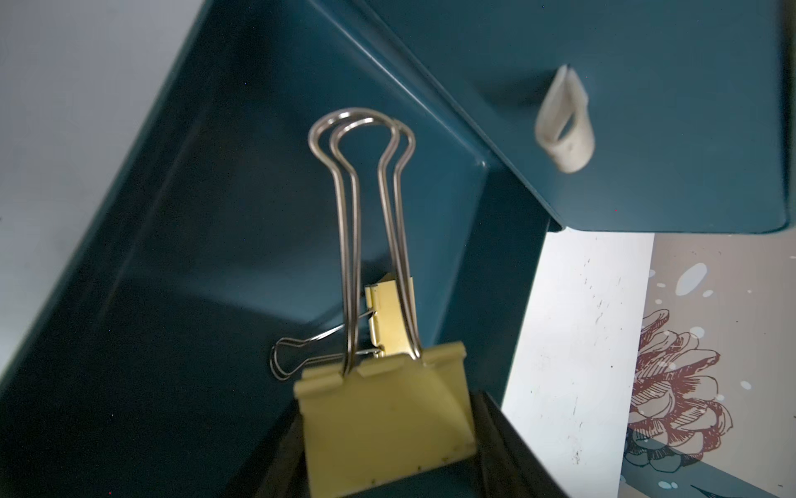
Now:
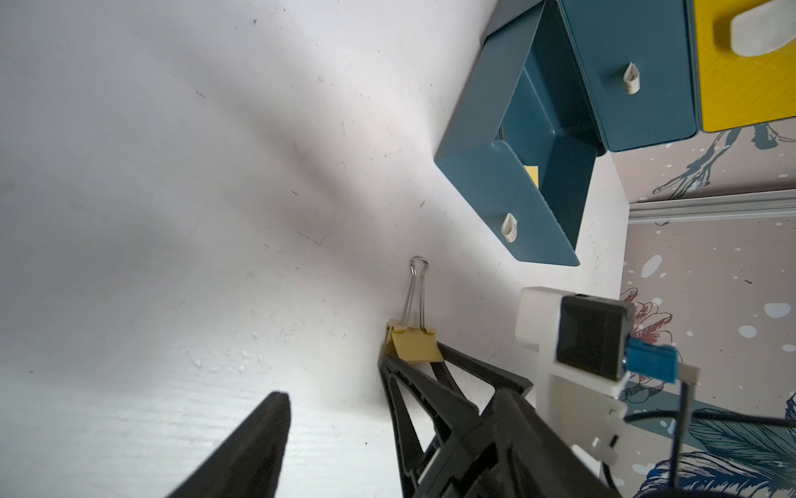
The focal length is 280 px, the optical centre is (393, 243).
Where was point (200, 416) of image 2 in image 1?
out of view
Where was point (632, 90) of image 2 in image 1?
[566, 164]
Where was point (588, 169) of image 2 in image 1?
[530, 264]
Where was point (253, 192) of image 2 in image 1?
out of view
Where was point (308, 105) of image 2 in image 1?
out of view
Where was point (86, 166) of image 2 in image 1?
out of view
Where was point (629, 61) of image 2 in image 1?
[556, 64]
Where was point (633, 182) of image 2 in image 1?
hidden
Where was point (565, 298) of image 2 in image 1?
moved
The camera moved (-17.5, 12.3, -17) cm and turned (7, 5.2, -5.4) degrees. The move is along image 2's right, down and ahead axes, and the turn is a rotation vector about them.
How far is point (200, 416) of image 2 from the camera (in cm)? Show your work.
In image 1: out of view, so can't triangulate
Depth ≈ 14.1 cm
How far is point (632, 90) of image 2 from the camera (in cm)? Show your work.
In image 1: (566, 164)
Lens distortion: small, but non-square pixels can throw off triangulation
Depth ≈ 25.2 cm
